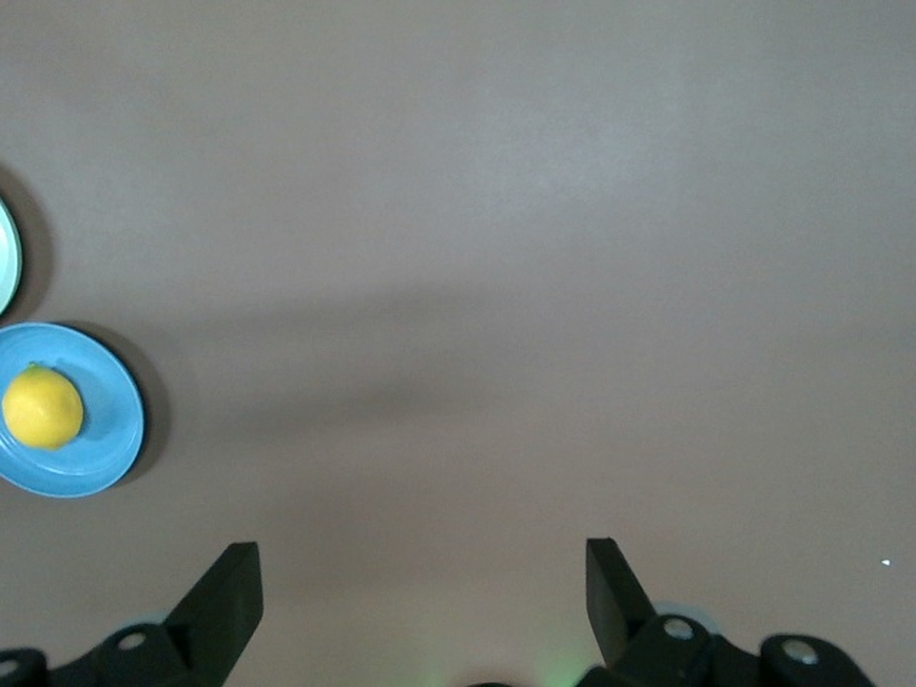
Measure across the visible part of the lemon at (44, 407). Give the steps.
Real size ≈ 8.0 cm
Edge pixels: (26, 445), (61, 375)
Apparent size = √((61 − 26)² + (445 − 375)²) = 78 px
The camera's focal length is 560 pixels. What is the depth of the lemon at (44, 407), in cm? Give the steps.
Depth = focal length × real size ÷ apparent size = 560 × 8.0 ÷ 78 = 57.4 cm
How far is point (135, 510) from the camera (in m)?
0.644
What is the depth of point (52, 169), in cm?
55.6
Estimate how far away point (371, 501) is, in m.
0.632
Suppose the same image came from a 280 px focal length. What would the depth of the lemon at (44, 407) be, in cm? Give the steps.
Depth = focal length × real size ÷ apparent size = 280 × 8.0 ÷ 78 = 28.7 cm
